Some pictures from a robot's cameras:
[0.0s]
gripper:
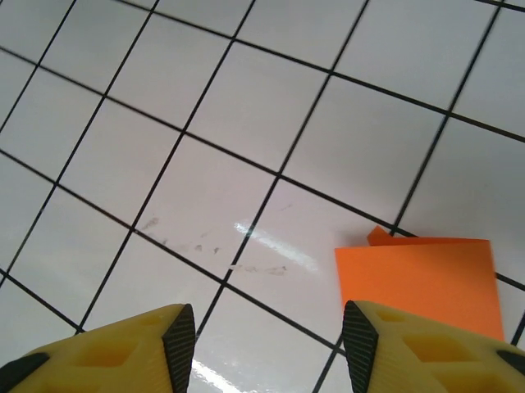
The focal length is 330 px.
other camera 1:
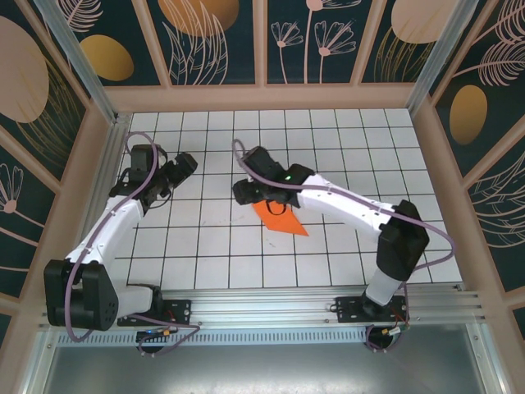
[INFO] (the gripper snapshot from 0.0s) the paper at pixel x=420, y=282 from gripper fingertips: 15.1 cm.
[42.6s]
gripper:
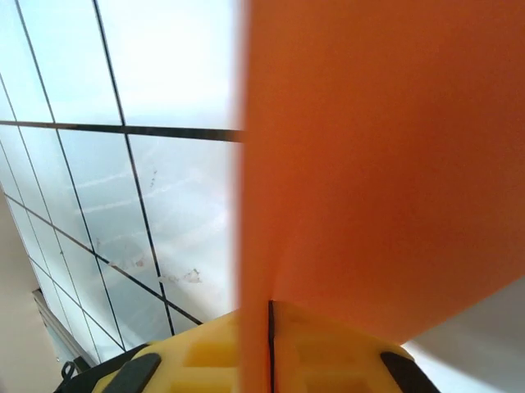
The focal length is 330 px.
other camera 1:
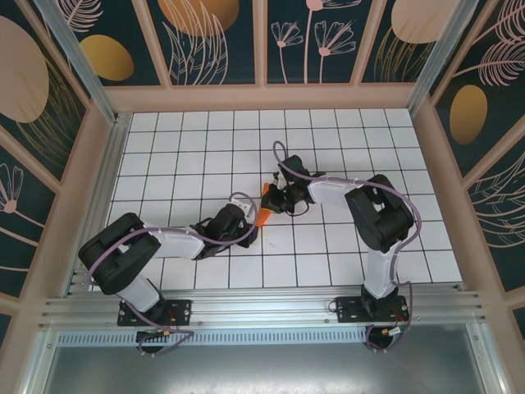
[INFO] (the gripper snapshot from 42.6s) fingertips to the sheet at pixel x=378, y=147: 2.5 cm right, 4.9 cm up and 0.7 cm forward.
